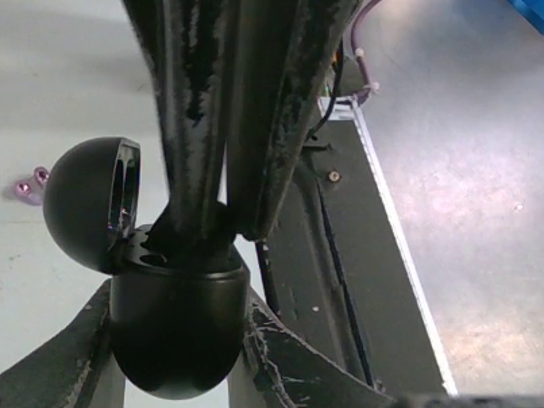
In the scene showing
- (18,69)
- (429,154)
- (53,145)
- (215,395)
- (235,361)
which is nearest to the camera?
(235,361)

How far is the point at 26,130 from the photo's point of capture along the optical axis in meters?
0.455

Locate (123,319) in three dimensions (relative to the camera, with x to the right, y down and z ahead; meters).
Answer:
(-0.025, 0.019, 0.094)

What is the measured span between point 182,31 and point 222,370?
58 mm

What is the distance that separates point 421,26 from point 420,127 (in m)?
0.166

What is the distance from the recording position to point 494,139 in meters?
0.626

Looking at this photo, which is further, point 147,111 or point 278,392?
point 147,111

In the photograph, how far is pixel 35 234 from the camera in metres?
0.407

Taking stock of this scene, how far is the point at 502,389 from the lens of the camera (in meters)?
0.460

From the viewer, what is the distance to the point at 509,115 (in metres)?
0.657

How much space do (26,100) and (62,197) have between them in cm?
42.4

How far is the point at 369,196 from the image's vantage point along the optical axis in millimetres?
527

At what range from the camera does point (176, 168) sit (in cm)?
8.8

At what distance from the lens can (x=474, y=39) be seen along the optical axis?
2.362ft

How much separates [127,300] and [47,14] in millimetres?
521

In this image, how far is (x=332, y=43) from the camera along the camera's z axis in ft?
0.251

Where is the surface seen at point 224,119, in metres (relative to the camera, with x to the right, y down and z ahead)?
(-0.007, -0.012, 0.084)

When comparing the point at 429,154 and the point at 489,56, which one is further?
the point at 489,56

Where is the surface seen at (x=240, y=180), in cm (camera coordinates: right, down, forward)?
(-0.5, -0.4, 8.9)

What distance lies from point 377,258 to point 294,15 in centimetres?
43.1

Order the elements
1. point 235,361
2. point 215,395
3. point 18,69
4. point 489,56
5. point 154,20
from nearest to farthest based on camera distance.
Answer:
point 154,20
point 235,361
point 215,395
point 18,69
point 489,56

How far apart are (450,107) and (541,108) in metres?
0.120
